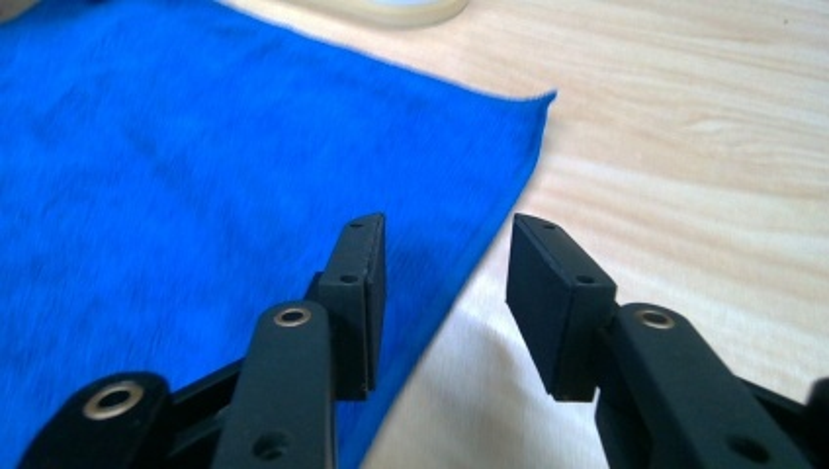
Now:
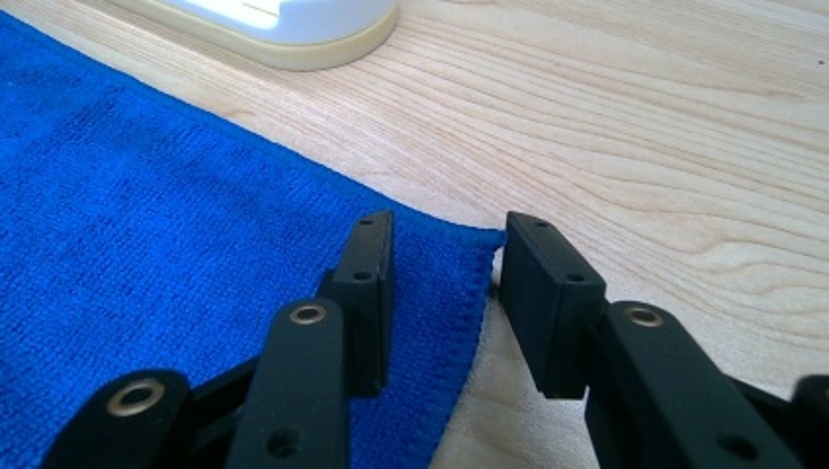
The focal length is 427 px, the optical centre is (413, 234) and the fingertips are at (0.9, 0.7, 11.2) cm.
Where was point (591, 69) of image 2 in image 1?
[611, 26]
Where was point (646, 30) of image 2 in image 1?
[651, 4]
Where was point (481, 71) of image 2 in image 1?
[531, 28]
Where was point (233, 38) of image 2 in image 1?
[355, 7]
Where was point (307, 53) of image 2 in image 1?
[410, 13]
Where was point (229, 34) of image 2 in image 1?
[352, 4]
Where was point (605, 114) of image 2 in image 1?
[620, 51]
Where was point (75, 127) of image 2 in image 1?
[257, 56]
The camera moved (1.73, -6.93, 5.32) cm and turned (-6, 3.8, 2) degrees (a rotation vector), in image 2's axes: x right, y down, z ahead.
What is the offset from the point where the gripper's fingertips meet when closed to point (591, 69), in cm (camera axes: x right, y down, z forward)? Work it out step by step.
Same point in image 1: (611, 26)
Lens distortion: small
Without the rotation = (611, 26) rotated by (6, -3.8, -2) degrees = (580, -32)
Disparity in y = -32 − 69 = -101 px
Pixels from centre = -32 − 234 = -266 px
Depth = (focal length × move down − pixels from centre × move ahead) / disparity = (427 × (-6.93) − (-266) × 5.32) / (-101) = (-2959.11 − (-1415.12)) / (-101) = -1543.99 / (-101) = 15.3 cm
Right of the camera = (x − centre x) × depth / focal length = (591 − 413) × 15.3 / 427 = 6.4 cm
Down from the camera = (y − centre y) × depth / focal length = (69 − 234) × 15.3 / 427 = -5.9 cm
From the fingertips = (right, down, depth) − fingertips = (6.4, -5.9, 15.3) − (0.9, 0.7, 11.2) = (5.5, -6.6, 4.1) cm
Would the fingertips close on that exact spot? no
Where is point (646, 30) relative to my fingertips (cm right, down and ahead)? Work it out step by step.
Same point in image 1: (651, 4)
Lens distortion: small
Without the rotation = (651, 4) rotated by (6, -3.8, -2) degrees = (620, -56)
Disparity in y = -56 − 30 = -86 px
Pixels from centre = -56 − 234 = -290 px
Depth = (focal length × move down − pixels from centre × move ahead) / disparity = (427 × (-6.93) − (-290) × 5.32) / (-86) = (-2959.11 − (-1542.8)) / (-86) = -1416.31 / (-86) = 16.5 cm
Right of the camera ≈ 9.1 cm
Down from the camera ≈ -8.0 cm
From the fingertips = (right, down, depth) − fingertips = (9.1, -8.0, 16.5) − (0.9, 0.7, 11.2) = (8.2, -8.7, 5.3) cm
Would the fingertips close on that exact spot? no
